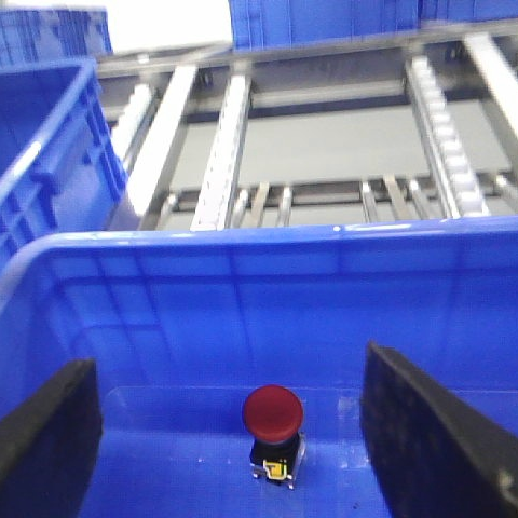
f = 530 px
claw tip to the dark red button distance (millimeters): 239
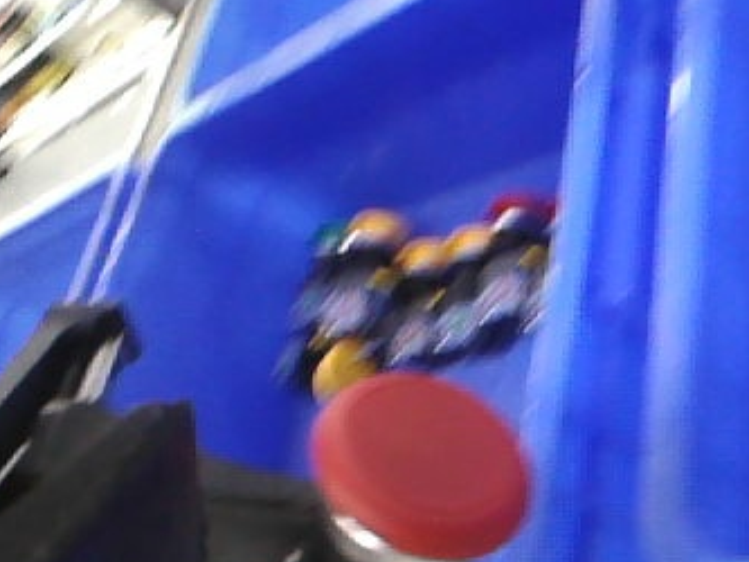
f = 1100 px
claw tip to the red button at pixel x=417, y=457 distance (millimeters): 70
